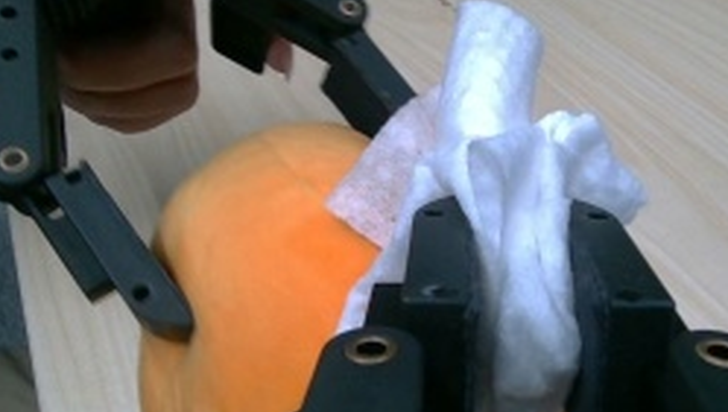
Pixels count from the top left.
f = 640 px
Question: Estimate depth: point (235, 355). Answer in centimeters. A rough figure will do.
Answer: Close to 10 cm.

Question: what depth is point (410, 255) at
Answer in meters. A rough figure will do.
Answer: Point (410, 255) sits about 0.08 m away.

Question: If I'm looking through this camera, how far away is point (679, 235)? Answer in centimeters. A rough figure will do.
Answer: The depth is 25 cm.

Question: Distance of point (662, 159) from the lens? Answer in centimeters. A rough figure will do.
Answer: Around 28 cm.

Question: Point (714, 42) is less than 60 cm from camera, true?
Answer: yes

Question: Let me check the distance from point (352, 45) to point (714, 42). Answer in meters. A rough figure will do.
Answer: It comes to 0.28 m.

